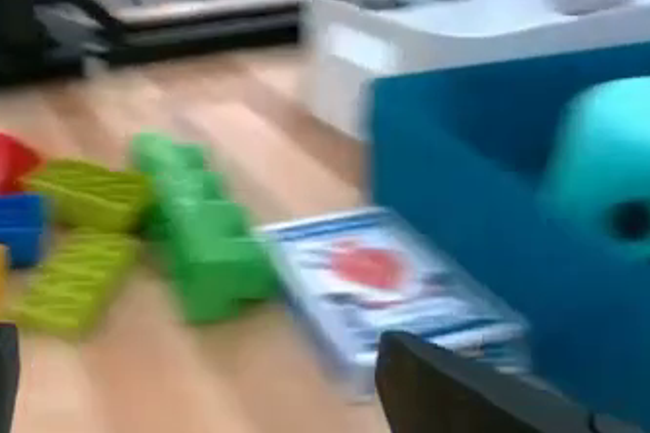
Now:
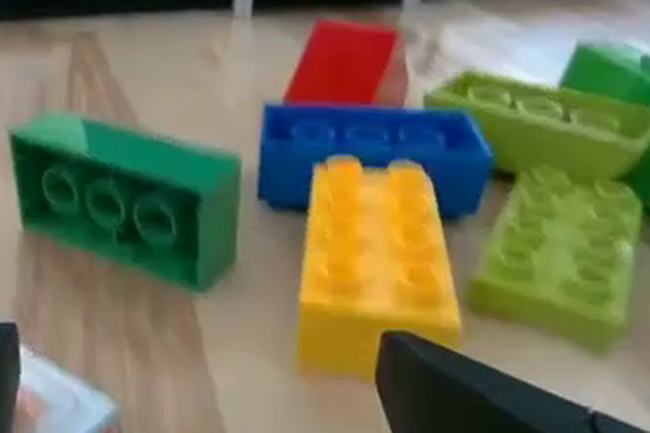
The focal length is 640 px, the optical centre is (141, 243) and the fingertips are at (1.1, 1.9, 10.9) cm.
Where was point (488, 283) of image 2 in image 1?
[21, 310]
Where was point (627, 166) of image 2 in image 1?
[128, 223]
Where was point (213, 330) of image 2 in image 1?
out of view
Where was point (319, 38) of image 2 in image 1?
out of view
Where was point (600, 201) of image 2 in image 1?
[106, 247]
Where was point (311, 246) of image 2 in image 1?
out of view
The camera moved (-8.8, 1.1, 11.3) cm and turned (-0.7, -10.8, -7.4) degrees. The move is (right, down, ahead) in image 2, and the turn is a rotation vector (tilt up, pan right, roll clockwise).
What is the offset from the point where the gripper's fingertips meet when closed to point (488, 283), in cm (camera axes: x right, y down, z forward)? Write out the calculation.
Same point in image 1: (21, 310)
Lens distortion: small
Without the rotation = (21, 310) rotated by (0.7, 10.8, 7.4) degrees = (136, 293)
Disparity in x = 136 − 488 = -352 px
Pixels from centre = 136 − 141 = -5 px
Depth = (focal length × move right − pixels from centre × move ahead) ÷ disparity = (640 × (-8.8) − (-5) × 11.3) ÷ (-352) = (-5632 − (-56.5)) ÷ (-352) = -5575.5 ÷ (-352) = 15.8 cm
Right of the camera = (x − centre x) × depth ÷ focal length = (488 − 141) × 15.8 ÷ 640 = 8.6 cm
Down from the camera = (y − centre y) × depth ÷ focal length = (283 − 243) × 15.8 ÷ 640 = 1.0 cm
From the fingertips = (right, down, depth) − fingertips = (8.6, 1.0, 15.8) − (1.1, 1.9, 10.9) = (7.5, -0.9, 4.9) cm
Would the fingertips close on that exact spot? no
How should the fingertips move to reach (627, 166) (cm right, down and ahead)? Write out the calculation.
Same point in image 1: (128, 223)
Lens distortion: small
Without the rotation = (128, 223) rotated by (0.7, 10.8, 7.4) degrees = (253, 221)
Disparity in x = 253 − 627 = -374 px
Pixels from centre = 253 − 141 = 112 px
Depth = (focal length × move right − pixels from centre × move ahead) ÷ disparity = (640 × (-8.8) − 112 × 11.3) ÷ (-374) = (-5632 − 1265.6) ÷ (-374) = -6897.6 ÷ (-374) = 18.4 cm
Right of the camera ≈ 14.2 cm
Down from the camera ≈ -2.2 cm
From the fingertips = (right, down, depth) − fingertips = (14.2, -2.2, 18.4) − (1.1, 1.9, 10.9) = (13.1, -4.1, 7.5) cm
Would the fingertips close on that exact spot? no
